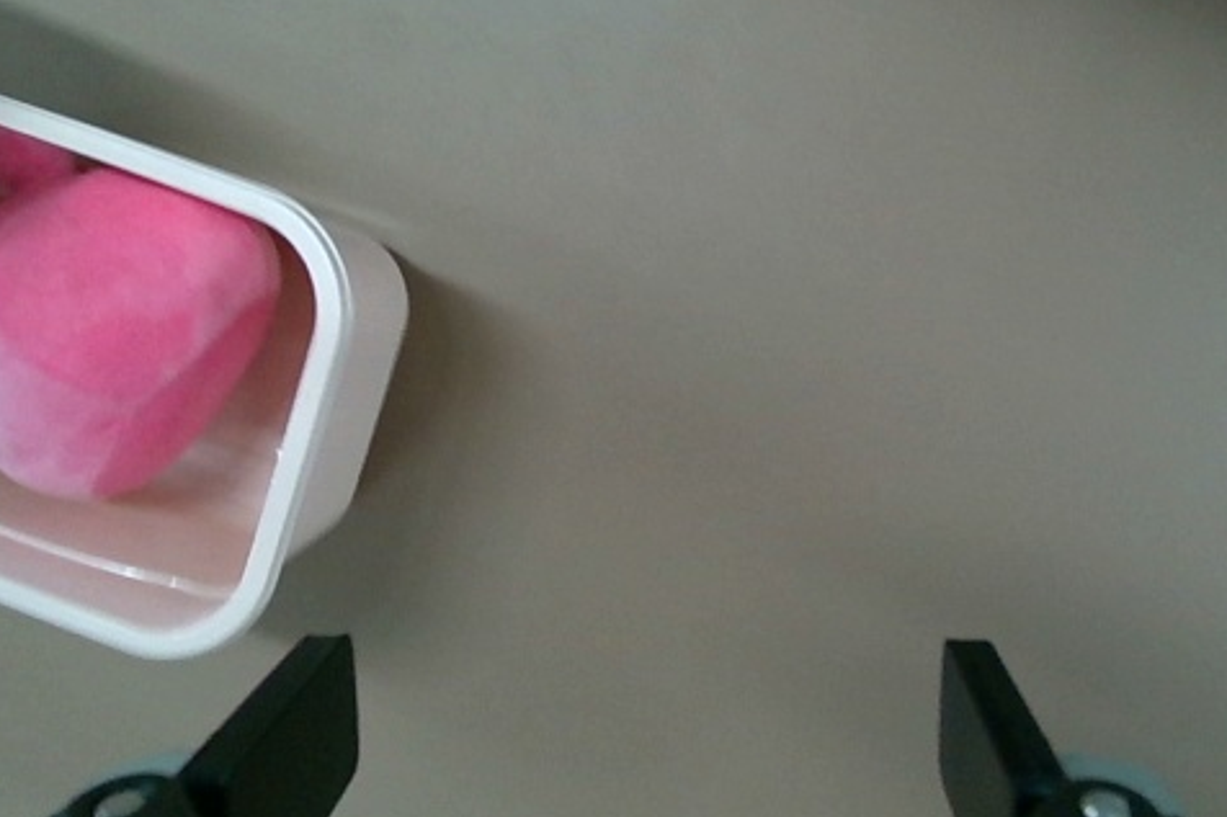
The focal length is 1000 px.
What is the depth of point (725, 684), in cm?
60.1
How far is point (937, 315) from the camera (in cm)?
57.7
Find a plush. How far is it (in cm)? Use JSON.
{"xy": [109, 297], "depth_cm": 48.2}
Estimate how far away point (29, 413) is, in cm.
48.0
